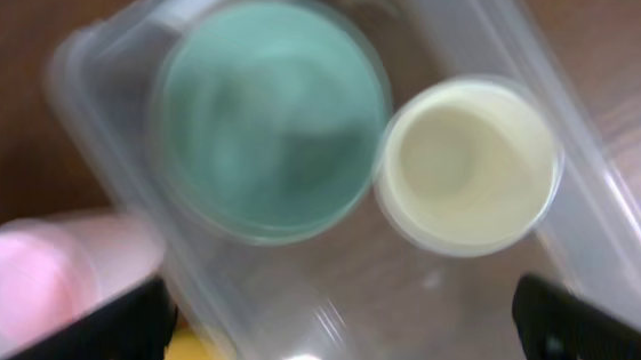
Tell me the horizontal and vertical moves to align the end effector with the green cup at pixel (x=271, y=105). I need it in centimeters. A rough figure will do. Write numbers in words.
five centimetres left; zero centimetres up

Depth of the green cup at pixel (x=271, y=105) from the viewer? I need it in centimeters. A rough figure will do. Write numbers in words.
twenty-four centimetres

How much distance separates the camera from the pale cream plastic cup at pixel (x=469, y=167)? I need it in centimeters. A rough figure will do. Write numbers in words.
twenty-five centimetres

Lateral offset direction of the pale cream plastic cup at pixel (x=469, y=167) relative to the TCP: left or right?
right

